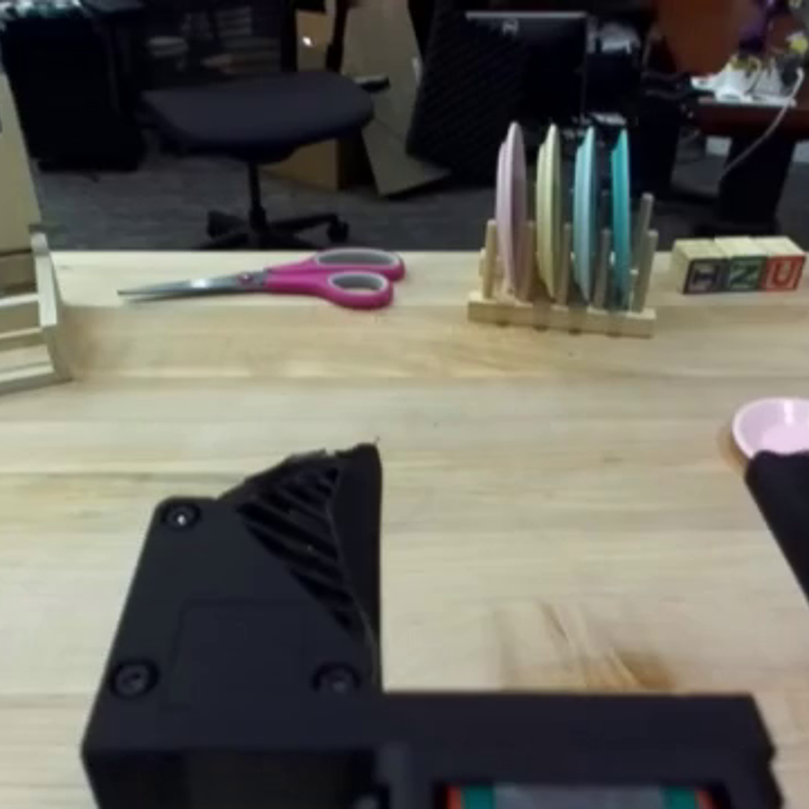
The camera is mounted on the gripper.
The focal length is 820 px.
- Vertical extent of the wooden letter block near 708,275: 1 in
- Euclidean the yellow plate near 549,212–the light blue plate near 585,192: 1 in
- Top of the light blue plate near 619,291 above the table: 5 in
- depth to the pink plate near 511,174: 20 in
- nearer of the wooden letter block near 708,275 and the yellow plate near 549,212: the yellow plate
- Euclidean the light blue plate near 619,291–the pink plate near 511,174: 4 in
